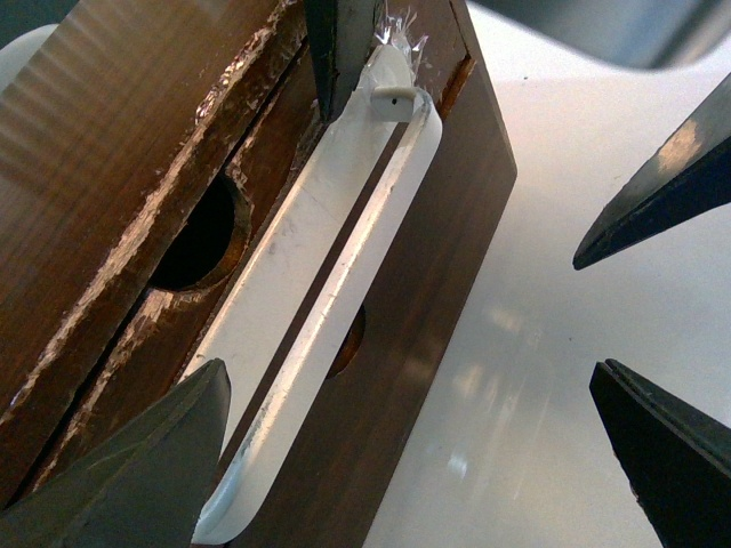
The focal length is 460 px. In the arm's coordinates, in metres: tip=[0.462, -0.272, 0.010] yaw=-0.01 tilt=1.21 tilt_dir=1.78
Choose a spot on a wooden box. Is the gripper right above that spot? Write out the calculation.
Wooden box: at (102, 138)
Going straight down, the gripper lands at: (549, 509)
Gap right in the image ≈ -0.076 m
Gap up in the image ≈ 0.074 m
Image right, in the arm's axes = (cos(yaw), sin(yaw)) = (cos(-0.01), sin(-0.01)) = (1.000, -0.010)
Image up, in the arm's axes = (-sin(yaw), cos(yaw)) = (0.010, 1.000)
Move = gap right * image right + gap up * image up = -0.076 * (1.000, -0.010) + 0.074 * (0.010, 1.000) = (-0.075, 0.075) m
Goal = tip + move = (0.462, -0.272) + (-0.075, 0.075) = (0.387, -0.197) m
Distance to move = sqrt((-0.075)^2 + 0.075^2) = 0.106 m
Lined up (within 0.02 m)? 0.106 >= 0.02, so no
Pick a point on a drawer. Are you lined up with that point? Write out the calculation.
Drawer: at (278, 166)
Going straight down, the gripper lands at: (549, 509)
Gap right in the image ≈ -0.037 m
Gap up in the image ≈ 0.078 m
Image right, in the arm's axes = (cos(yaw), sin(yaw)) = (cos(-0.01), sin(-0.01)) = (1.000, -0.010)
Image up, in the arm's axes = (-sin(yaw), cos(yaw)) = (0.010, 1.000)
Move = gap right * image right + gap up * image up = -0.037 * (1.000, -0.010) + 0.078 * (0.010, 1.000) = (-0.036, 0.078) m
Goal = tip + move = (0.462, -0.272) + (-0.036, 0.078) = (0.426, -0.194) m
Distance to move = sqrt((-0.036)^2 + 0.078^2) = 0.086 m
Lined up (within 0.02 m)? 0.086 >= 0.02, so no
